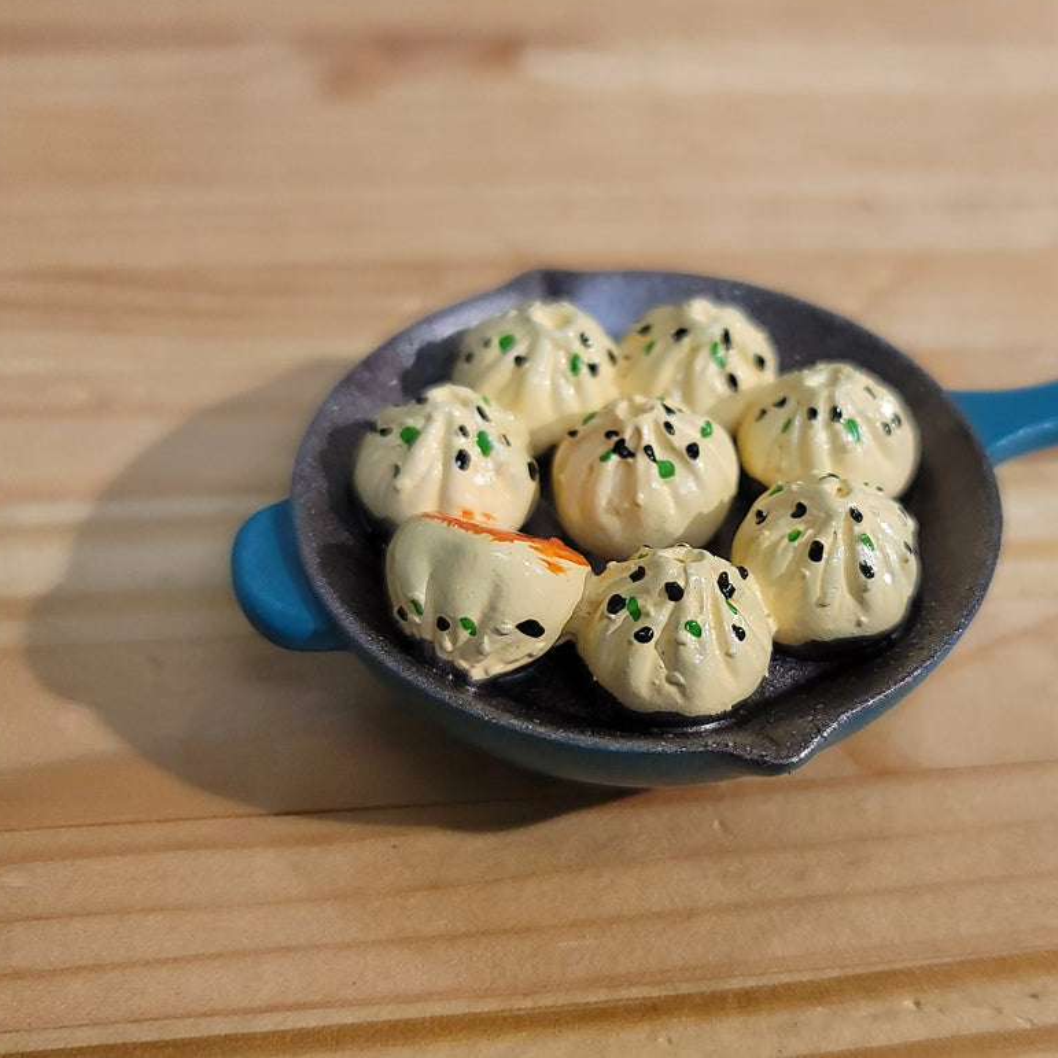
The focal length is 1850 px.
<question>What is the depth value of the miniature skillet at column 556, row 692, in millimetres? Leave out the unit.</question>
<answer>134</answer>
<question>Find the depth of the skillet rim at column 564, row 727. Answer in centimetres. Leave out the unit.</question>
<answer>12.9</answer>
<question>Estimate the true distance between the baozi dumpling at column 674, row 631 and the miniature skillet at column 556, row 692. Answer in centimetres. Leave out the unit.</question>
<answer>1.2</answer>
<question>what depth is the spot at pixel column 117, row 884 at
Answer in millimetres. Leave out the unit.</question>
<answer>132</answer>
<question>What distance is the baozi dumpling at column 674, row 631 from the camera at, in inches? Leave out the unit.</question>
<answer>5.0</answer>
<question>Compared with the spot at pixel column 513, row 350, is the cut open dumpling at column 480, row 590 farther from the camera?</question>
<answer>no</answer>
